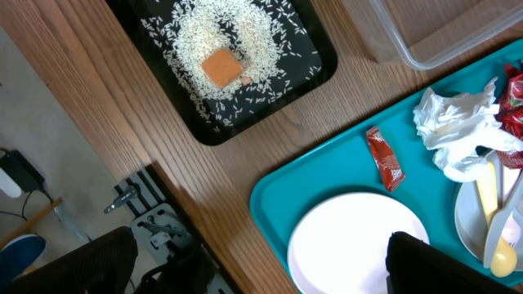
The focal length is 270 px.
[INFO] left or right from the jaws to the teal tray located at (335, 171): right
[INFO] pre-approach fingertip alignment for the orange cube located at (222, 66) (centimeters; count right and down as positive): -4.5, -2.2
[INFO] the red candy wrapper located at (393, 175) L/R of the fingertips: right
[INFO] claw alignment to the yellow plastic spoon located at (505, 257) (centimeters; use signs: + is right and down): 31.2, 20.3
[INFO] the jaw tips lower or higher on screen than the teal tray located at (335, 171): lower
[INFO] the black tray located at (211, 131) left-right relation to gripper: left
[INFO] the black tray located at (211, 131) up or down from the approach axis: down
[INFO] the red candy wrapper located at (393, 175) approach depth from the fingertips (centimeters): 21.2
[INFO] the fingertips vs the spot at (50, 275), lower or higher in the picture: higher
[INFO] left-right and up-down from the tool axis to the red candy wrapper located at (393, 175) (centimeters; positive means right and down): 16.5, 10.6
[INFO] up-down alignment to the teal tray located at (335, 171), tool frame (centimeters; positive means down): 11.1
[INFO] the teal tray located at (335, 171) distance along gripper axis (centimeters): 23.3
